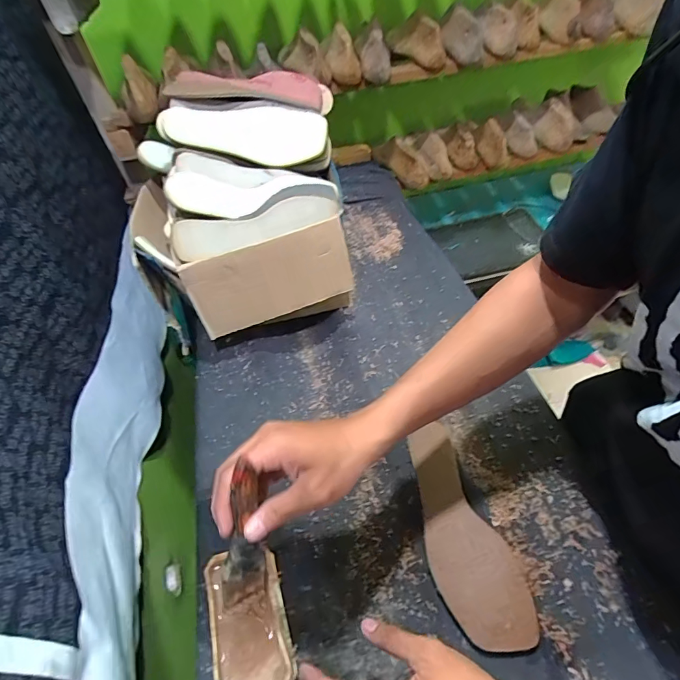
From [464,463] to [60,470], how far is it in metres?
0.54

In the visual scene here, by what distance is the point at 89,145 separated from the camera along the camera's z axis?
2.782 ft

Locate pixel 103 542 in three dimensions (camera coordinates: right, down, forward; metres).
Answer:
(-0.345, 0.296, 0.622)

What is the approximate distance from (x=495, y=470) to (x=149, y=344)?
29.50 inches

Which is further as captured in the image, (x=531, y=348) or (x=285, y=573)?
(x=285, y=573)

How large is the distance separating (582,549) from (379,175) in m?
0.87

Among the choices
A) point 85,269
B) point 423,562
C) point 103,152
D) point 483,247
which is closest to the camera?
point 423,562

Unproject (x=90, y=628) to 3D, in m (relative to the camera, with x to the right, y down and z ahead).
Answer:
(-0.293, 0.339, 0.501)

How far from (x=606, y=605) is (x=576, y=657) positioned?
0.06 meters

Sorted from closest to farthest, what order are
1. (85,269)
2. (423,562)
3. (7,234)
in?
(423,562) < (7,234) < (85,269)

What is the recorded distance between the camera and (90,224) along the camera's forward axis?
80.9cm

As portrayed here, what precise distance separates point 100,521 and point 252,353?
33.8cm

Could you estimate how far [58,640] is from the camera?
0.43 m

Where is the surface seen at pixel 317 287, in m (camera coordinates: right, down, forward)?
(-0.034, -0.079, 0.639)

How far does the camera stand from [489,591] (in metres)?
0.42

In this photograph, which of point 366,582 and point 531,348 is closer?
point 531,348

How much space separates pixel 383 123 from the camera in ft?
4.14

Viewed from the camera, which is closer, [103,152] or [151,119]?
[151,119]

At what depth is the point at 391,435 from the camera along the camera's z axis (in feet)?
1.21

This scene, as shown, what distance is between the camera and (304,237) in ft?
1.93

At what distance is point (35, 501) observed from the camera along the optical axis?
0.51 meters

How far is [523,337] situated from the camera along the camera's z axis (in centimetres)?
39.2

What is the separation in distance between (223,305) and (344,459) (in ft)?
1.10
